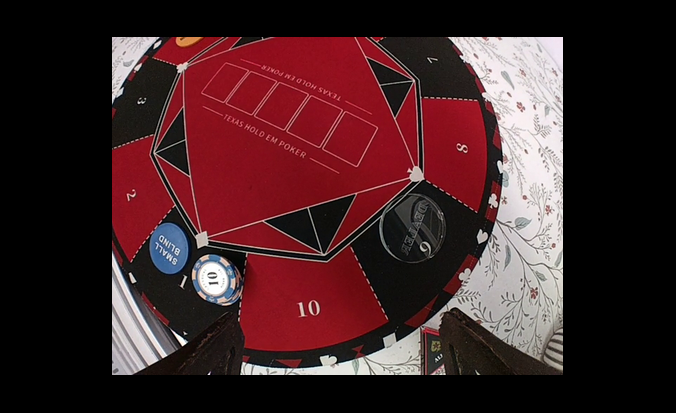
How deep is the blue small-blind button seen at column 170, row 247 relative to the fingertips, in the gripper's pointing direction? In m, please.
0.085 m
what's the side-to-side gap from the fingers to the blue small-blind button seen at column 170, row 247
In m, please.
Left 0.155 m
